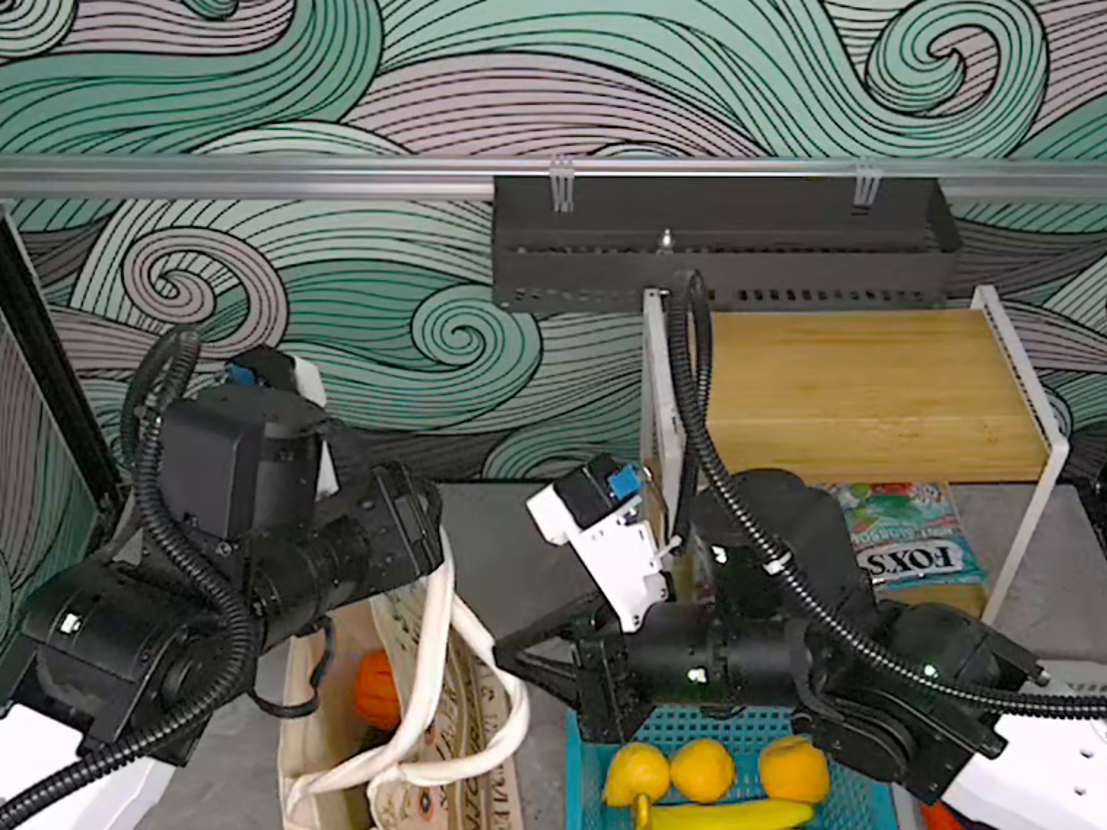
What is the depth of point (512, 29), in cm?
89.0
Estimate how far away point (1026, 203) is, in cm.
101.3
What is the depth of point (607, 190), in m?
0.961
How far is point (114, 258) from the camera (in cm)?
105.2
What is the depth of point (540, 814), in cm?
96.6
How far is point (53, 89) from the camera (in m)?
0.920
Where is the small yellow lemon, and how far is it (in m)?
(641, 768), 0.946 m
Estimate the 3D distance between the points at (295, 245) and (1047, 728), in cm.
83.8
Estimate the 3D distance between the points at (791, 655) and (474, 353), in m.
0.711
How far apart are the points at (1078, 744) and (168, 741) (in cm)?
38.0
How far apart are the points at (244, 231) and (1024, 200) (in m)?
0.752
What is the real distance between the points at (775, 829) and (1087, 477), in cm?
65.3
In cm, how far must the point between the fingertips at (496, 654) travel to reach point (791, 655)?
19.3
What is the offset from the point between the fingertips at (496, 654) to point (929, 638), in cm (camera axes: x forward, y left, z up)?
-15.2, -21.1, 1.9
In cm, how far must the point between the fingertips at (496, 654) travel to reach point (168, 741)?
26.4
